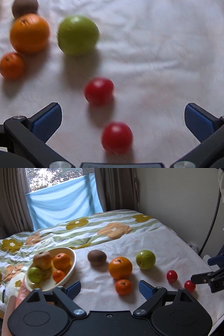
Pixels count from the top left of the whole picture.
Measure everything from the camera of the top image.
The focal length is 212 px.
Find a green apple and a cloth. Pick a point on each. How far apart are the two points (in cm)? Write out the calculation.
Green apple: pixel (78, 35), depth ≈ 25.5 cm
Cloth: pixel (161, 17), depth ≈ 32.3 cm
Difference in the image plane ≈ 12.1 cm
Depth difference = 32.3 - 25.5 = 6.8 cm
Straight-line distance = √(difference in the image plane² + depth difference²) = √(12.1² + 6.8²) = 13.9 cm
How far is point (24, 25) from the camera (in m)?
0.27
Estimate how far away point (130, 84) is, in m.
0.25
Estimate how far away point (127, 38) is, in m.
0.30
